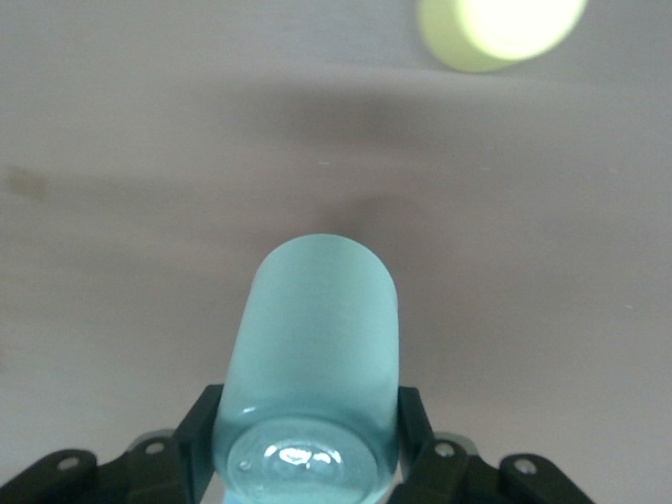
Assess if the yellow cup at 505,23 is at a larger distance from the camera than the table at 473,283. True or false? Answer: false
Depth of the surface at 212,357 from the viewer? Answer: 40.0 centimeters
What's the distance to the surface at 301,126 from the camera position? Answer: 30.2 centimeters
